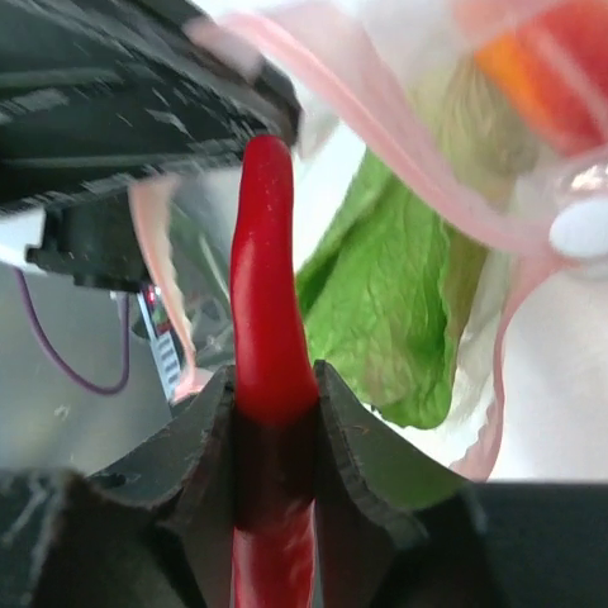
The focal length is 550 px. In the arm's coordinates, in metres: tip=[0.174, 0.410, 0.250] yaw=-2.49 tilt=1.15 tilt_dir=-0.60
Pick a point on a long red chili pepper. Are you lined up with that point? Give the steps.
Long red chili pepper: pixel (266, 291)
Where the gripper would land if lowered straight down: (486, 380)
Offset right in the image: about 0.025 m, ignoring height (the point only appears left of the landing spot because of the viewpoint)
Offset up in the image: about 0.013 m
Image right, in the arm's axes = (cos(yaw), sin(yaw)) = (cos(-2.49), sin(-2.49)) = (-0.795, -0.606)
Image up, in the arm's axes = (-sin(yaw), cos(yaw)) = (0.606, -0.795)
Move = offset right * image right + offset up * image up = 0.025 * (-0.795, -0.606) + 0.013 * (0.606, -0.795) = (-0.012, -0.025) m
Target = tip + move = (0.174, 0.410) + (-0.012, -0.025) = (0.162, 0.385) m
Length of the move = sqrt((-0.012)^2 + (-0.025)^2) = 0.028 m
Lined up (within 0.02 m)? 0.028 >= 0.02, so no
